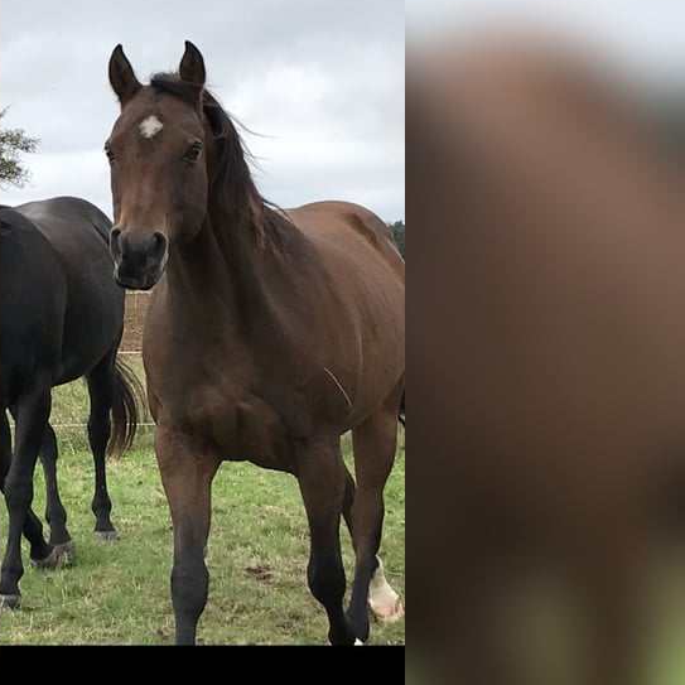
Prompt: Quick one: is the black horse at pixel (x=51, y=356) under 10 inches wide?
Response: no

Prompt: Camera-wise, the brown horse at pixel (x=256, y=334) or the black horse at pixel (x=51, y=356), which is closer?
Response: The brown horse, by the look of it.

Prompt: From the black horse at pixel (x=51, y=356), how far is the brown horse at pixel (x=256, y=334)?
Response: About 137.1 centimeters, straight-line.

